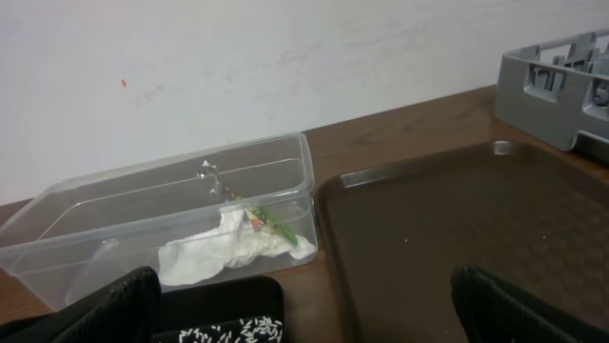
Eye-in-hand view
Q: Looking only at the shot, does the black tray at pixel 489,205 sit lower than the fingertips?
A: no
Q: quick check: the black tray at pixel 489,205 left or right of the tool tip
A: right
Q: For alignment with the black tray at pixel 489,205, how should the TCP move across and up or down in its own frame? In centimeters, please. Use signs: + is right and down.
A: (20.6, 11.4)
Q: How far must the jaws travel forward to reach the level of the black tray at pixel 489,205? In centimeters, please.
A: 22.5
